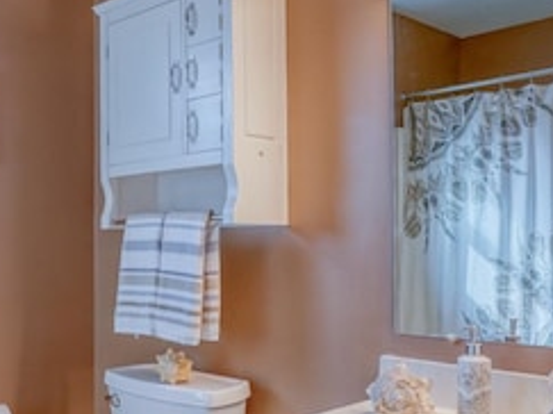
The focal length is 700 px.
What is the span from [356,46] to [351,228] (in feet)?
1.55

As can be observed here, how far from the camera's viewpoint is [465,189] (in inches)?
70.4

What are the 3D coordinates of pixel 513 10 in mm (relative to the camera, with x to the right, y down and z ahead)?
(497, -430, 1753)

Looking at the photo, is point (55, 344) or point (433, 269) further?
point (55, 344)

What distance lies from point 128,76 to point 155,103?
161 millimetres

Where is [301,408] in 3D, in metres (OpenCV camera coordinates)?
(0.06, 0.56, 1.99)

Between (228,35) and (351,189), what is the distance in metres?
0.52

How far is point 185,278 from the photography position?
1.95 metres

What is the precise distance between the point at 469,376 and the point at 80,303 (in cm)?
144

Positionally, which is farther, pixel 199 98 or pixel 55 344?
pixel 55 344

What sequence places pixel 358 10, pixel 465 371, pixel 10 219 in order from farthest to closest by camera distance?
1. pixel 10 219
2. pixel 358 10
3. pixel 465 371

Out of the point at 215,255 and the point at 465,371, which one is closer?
the point at 465,371

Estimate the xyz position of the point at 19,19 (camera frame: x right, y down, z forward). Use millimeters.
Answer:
(-904, -666, 2378)

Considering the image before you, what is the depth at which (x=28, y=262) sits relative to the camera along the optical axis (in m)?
2.36

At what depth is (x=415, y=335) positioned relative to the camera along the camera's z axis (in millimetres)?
1812

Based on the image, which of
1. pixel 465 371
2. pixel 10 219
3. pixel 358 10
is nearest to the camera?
pixel 465 371

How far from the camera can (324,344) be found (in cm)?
196

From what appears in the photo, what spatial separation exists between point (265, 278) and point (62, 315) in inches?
33.3

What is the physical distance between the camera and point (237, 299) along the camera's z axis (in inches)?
84.6

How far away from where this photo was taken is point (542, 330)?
5.44 feet

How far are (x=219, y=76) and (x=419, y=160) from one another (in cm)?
55

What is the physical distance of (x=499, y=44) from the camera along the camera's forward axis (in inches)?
69.8

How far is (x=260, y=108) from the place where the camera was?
1976mm
